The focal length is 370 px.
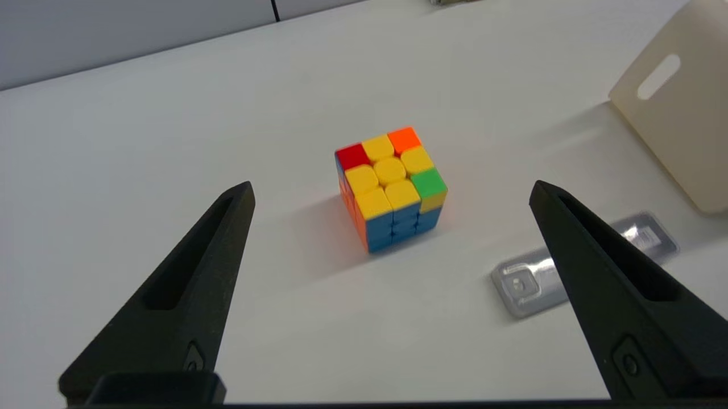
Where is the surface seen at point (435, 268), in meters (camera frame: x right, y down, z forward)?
(0.047, 0.042, 0.260)

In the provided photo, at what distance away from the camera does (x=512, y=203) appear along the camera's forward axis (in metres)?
0.283

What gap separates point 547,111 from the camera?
32.7 centimetres

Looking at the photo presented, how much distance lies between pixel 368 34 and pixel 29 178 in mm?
333

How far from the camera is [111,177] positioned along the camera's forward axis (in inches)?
11.96

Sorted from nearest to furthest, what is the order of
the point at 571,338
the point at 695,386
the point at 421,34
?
the point at 695,386, the point at 571,338, the point at 421,34

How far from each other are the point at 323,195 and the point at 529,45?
0.264 meters

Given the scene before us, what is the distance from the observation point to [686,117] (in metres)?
0.262

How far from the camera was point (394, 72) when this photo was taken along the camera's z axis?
0.354 m

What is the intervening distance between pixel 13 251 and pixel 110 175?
0.085 m

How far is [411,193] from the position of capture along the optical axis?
8.81 inches

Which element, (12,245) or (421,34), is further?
(421,34)

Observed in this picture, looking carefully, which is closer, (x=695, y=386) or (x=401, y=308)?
(x=695, y=386)

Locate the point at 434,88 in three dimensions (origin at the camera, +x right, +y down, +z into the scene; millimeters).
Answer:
(61, -114, 343)

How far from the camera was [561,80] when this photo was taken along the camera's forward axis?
345mm

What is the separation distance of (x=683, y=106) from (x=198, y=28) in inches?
16.91

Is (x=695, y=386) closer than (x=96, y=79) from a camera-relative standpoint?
Yes

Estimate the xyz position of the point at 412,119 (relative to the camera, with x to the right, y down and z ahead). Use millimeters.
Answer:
(38, -80, 325)

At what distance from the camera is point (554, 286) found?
237 millimetres

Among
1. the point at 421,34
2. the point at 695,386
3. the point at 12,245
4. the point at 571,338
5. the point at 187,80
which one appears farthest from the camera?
the point at 421,34

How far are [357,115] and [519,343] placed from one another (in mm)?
223

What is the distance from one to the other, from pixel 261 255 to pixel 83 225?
147 mm

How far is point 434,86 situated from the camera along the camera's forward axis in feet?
1.129
